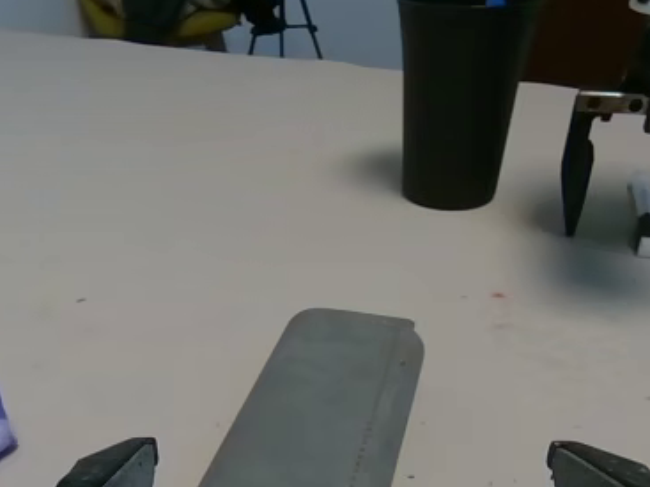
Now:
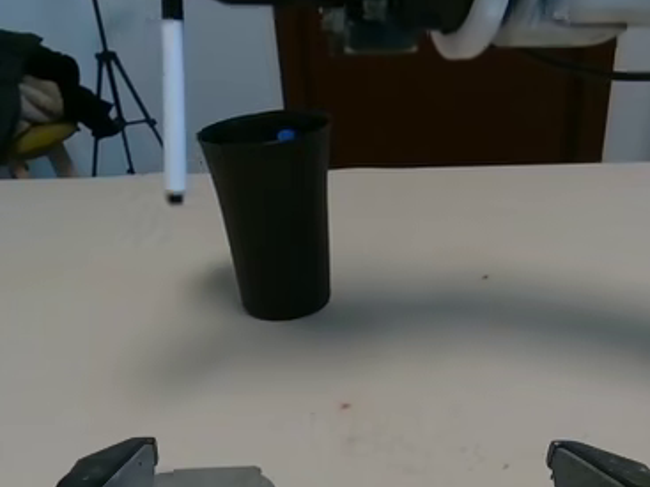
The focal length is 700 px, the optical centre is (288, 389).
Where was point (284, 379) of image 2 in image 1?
[438, 261]
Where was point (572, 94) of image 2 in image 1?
out of view
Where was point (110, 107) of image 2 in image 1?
[275, 3]
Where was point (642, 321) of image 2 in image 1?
out of view
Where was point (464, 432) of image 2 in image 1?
[626, 340]
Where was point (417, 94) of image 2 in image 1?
[599, 38]
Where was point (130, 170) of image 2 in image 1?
hidden
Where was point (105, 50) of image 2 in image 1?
out of view
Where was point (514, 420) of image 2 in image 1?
out of view
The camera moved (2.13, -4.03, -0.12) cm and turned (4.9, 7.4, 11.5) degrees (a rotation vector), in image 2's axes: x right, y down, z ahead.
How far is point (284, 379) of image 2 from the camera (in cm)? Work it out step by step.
Same point in image 1: (438, 261)
Lens distortion: small
Corrected for the turn = (438, 261) rotated by (-4.9, -7.4, -11.5) degrees = (323, 306)
Shift in y = 306 - 379 = -73 px
Pixels from centre = 306 - 389 = -83 px
Depth = (focal length * move down - pixels from centre * move ahead) / shift = (700 * (-4.03) - (-83) * (-0.12)) / (-73) = (-2821 - 9.96) / (-73) = -2830.96 / (-73) = 38.8 cm
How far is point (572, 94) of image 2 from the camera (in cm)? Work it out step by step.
Same point in image 1: out of view, so can't triangulate
Depth ~ 180.8 cm
